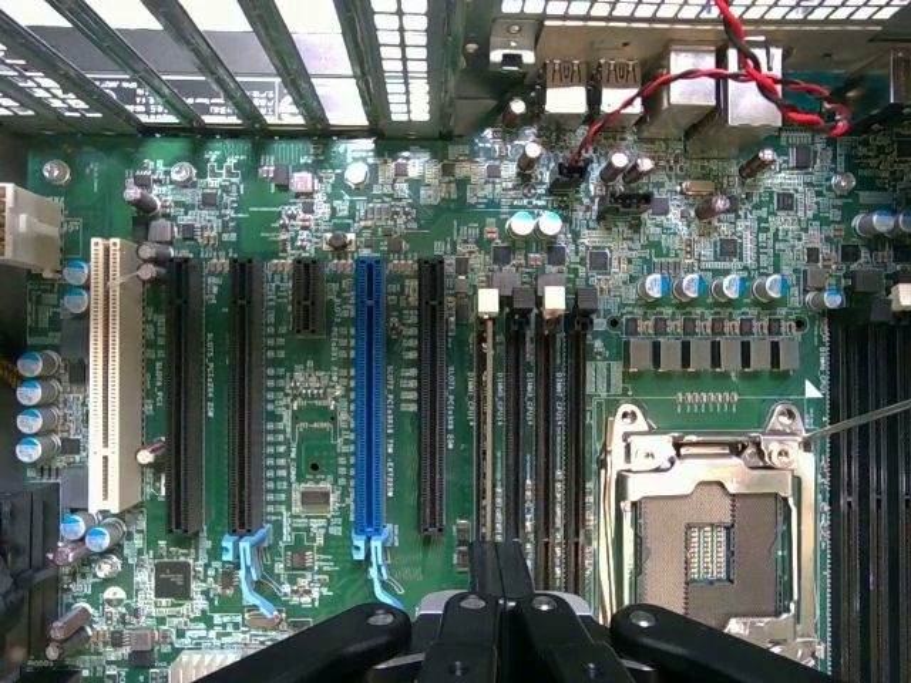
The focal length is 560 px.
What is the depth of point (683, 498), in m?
0.192
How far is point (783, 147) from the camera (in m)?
0.198
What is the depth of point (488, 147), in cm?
19.4
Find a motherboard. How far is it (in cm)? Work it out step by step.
Pixel: (346, 362)
Edge pixels: (29, 411), (829, 395)
Span in the image = sqrt((829 - 29)**2 + (411 - 395)**2) = 800 px
True span ~ 27.0 cm
Distance = focal length * true span / span in the image = 560 * 27.0 / 800 = 18.9 cm
